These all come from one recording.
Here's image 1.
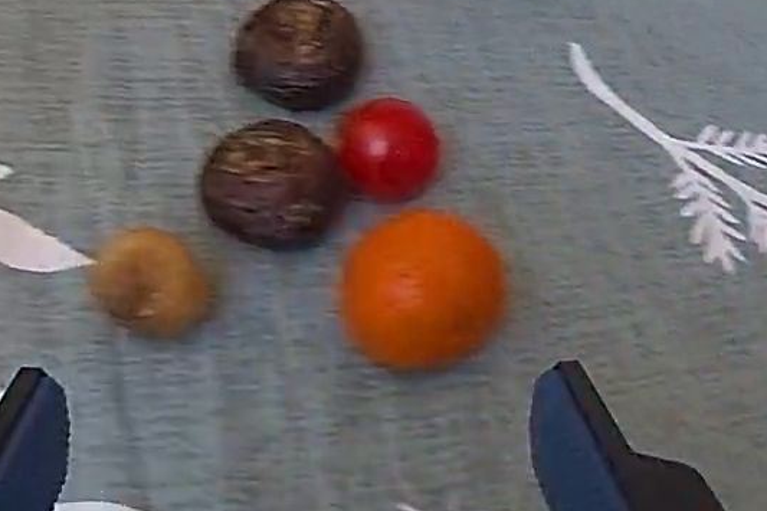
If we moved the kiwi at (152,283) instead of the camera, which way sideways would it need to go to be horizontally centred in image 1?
right

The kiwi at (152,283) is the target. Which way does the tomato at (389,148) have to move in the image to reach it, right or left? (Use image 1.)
left

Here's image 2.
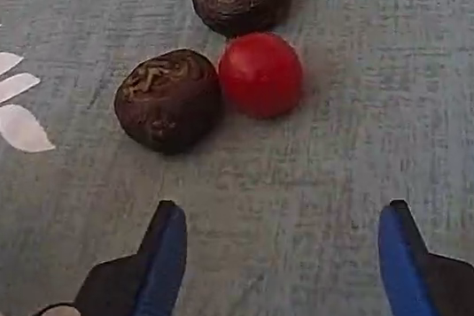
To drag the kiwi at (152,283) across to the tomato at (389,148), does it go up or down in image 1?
up

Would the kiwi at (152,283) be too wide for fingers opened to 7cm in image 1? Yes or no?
no

